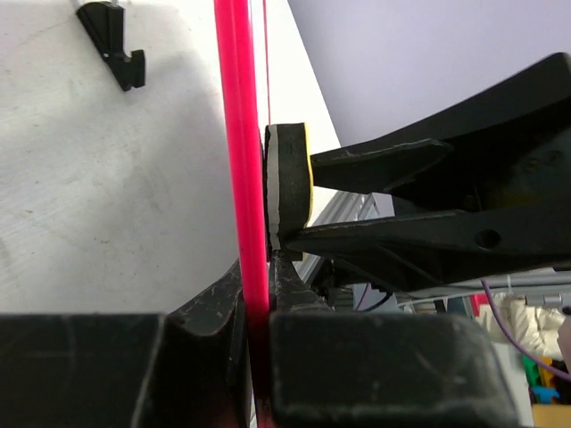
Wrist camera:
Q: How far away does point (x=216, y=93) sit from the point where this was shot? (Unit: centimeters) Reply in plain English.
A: The camera sees point (x=216, y=93) at a depth of 43.0 cm.
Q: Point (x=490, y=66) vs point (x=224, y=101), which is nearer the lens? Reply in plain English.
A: Between point (x=490, y=66) and point (x=224, y=101), the one more in the foreground is point (x=224, y=101).
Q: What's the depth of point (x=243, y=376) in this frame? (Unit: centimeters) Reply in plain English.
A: The camera is separated from point (x=243, y=376) by 8.2 cm.
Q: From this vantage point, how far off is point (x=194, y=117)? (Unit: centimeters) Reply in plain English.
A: Relative to the camera, point (x=194, y=117) sits at a depth of 39.2 cm.
